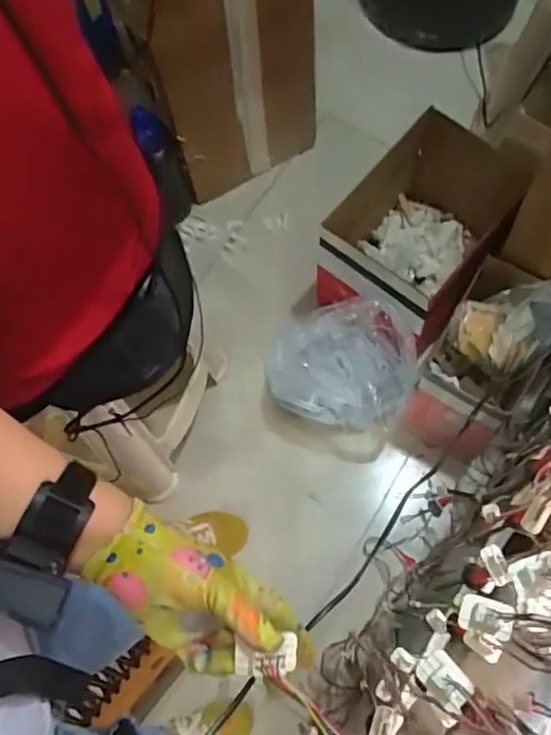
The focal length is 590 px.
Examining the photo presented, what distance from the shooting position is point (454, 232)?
139.4 centimetres

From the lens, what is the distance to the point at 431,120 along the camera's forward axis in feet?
3.949

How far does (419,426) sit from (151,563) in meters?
0.872

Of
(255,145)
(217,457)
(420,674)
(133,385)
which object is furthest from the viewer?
(255,145)

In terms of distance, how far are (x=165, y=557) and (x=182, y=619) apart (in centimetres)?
5.7

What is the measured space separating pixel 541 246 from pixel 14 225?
87.6 centimetres

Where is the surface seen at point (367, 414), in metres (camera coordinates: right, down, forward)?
(0.189, 0.104, 1.161)

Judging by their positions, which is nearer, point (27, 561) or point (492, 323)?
point (27, 561)

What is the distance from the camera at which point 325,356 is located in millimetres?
1189

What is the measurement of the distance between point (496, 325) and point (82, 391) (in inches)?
27.24

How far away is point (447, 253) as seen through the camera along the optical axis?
1337mm

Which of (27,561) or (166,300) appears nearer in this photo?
(27,561)

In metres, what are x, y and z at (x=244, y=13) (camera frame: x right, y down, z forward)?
(-0.042, -0.594, 1.163)

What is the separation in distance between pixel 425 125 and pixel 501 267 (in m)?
0.320

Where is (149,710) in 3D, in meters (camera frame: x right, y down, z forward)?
(-0.219, 0.607, 0.962)

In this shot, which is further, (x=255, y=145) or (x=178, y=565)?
(x=255, y=145)

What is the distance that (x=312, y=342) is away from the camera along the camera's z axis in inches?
46.88

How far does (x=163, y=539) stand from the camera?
38.0 cm

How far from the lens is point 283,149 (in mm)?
1538

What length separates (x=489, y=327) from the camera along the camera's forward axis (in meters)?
1.041

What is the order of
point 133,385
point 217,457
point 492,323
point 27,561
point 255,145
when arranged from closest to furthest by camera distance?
point 27,561, point 133,385, point 492,323, point 217,457, point 255,145

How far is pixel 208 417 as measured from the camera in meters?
1.220

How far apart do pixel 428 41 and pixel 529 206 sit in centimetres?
89.5
